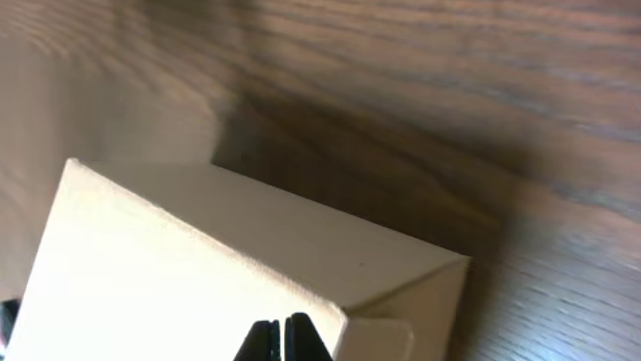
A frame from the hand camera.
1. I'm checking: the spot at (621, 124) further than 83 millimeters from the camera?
yes
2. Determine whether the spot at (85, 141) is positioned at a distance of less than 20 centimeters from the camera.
no
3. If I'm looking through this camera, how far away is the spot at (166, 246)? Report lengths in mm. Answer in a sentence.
From the lens, the spot at (166, 246) is about 169 millimeters away.
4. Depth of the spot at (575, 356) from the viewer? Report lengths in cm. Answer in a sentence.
The camera is separated from the spot at (575, 356) by 18.0 centimeters.
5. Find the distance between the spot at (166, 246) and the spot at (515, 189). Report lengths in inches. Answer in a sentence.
The actual distance between the spot at (166, 246) and the spot at (515, 189) is close to 5.8 inches.
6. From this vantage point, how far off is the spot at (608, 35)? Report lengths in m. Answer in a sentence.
The spot at (608, 35) has a depth from the camera of 0.169 meters.
